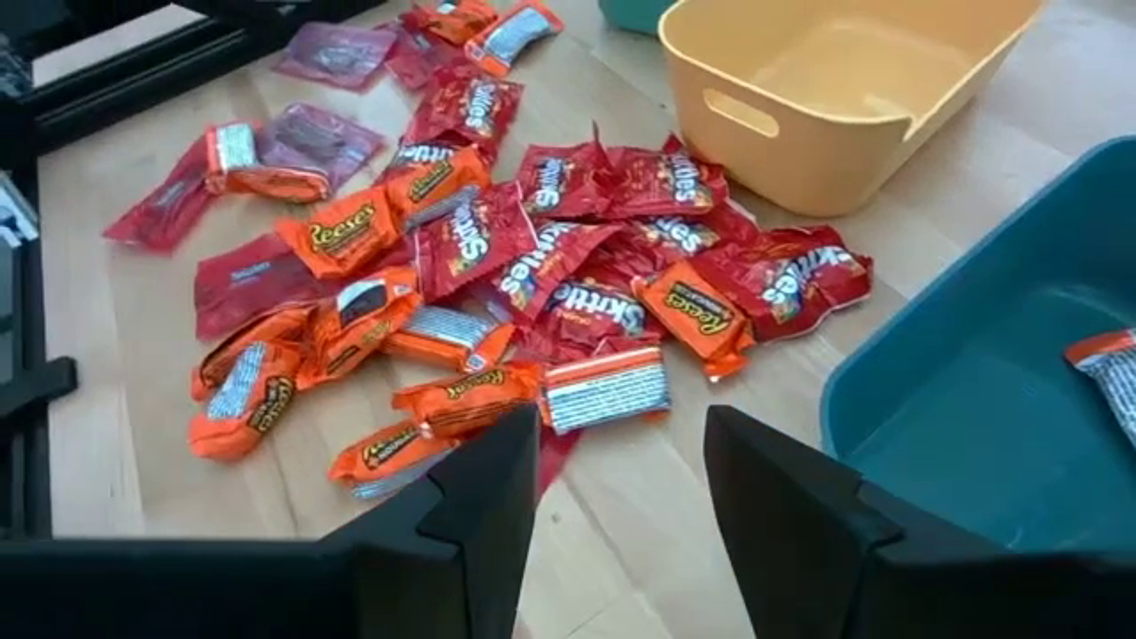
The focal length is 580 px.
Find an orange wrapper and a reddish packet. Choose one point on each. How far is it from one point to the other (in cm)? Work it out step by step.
Orange wrapper: at (687, 304), depth ≈ 28.1 cm
Reddish packet: at (790, 277), depth ≈ 28.1 cm
Offset in the image plane ≈ 5.2 cm
Depth offset = 28.1 - 28.1 = 0.0 cm
Total distance = √(offset in the image plane² + depth offset²) = √(5.2² + 0.0²) = 5.2 cm
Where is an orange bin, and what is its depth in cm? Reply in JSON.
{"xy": [819, 82], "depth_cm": 38.1}
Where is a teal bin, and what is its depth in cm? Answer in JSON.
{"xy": [968, 423], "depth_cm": 24.7}
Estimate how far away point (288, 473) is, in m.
0.285
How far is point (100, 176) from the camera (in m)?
0.455
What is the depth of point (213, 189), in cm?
40.2
